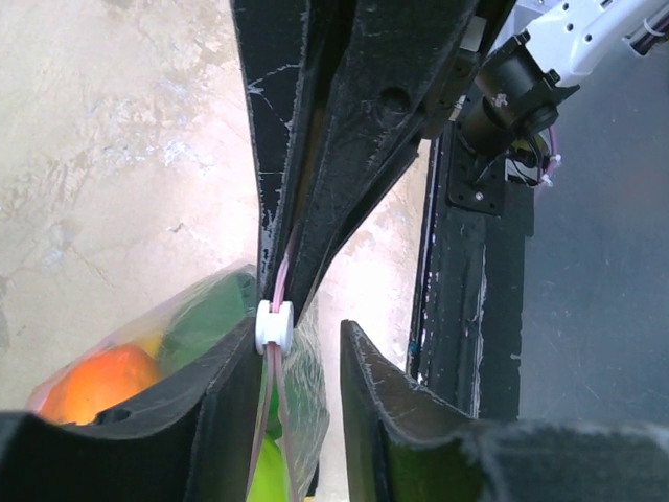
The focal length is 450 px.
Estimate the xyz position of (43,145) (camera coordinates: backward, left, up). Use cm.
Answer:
(-44.4, 29.4, 10.6)

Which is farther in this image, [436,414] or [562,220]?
[562,220]

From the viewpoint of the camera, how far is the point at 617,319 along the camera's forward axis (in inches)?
20.92

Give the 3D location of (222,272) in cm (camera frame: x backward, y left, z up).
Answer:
(-43.8, 11.0, -2.1)

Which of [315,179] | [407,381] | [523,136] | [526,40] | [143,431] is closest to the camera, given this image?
[143,431]

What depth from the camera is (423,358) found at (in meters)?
0.464

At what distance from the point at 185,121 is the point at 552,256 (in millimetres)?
449

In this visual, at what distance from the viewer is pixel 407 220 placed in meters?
0.515

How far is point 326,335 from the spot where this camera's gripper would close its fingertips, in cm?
31.0

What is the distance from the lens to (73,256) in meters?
0.418

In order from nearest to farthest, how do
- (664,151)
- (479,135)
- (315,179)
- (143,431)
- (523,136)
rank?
1. (143,431)
2. (315,179)
3. (523,136)
4. (479,135)
5. (664,151)

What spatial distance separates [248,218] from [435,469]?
0.442m

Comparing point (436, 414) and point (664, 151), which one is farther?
point (664, 151)

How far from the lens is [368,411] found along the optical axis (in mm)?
77

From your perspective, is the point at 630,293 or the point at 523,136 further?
the point at 630,293

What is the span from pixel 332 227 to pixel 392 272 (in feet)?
1.234

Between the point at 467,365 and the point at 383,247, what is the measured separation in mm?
152

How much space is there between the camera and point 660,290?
559 millimetres

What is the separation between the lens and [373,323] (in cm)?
46.7

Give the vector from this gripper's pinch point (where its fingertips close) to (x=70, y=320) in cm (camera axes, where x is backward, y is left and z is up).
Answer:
(-25.2, 22.8, -3.8)

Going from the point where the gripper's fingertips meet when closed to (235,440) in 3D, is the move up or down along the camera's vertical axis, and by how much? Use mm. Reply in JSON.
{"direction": "down", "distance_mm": 18}

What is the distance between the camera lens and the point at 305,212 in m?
0.121

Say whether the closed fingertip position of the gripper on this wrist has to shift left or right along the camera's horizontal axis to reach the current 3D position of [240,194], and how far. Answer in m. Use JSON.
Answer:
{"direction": "left", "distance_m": 0.089}

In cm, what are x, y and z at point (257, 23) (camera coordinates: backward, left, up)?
(-9.7, 1.7, 4.9)

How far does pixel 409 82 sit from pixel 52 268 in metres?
0.423

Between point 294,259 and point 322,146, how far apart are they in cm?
3.4

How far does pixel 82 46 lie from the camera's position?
48.8 centimetres
